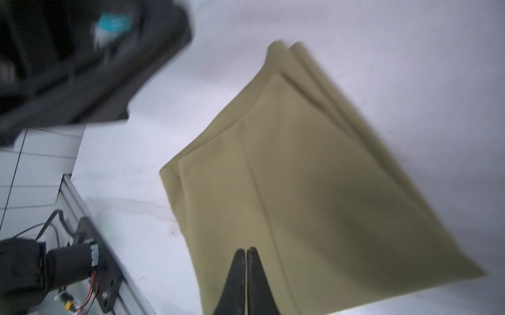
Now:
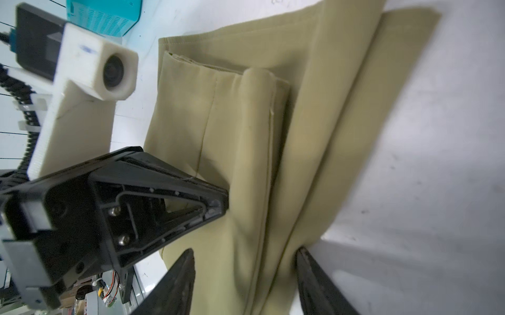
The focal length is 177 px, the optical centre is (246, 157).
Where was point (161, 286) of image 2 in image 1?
on the gripper
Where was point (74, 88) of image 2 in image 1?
moved
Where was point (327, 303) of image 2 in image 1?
on the gripper
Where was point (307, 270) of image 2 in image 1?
on the gripper
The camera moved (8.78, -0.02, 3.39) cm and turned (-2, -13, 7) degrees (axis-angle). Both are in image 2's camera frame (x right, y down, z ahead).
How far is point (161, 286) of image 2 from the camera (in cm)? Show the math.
Same point in image 1: it moves with the camera, so can't triangulate
Depth by eye ≈ 6.8 cm
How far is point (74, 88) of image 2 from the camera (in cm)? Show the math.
Same point in image 1: it moved, so can't triangulate
Depth by eye ≈ 9.9 cm
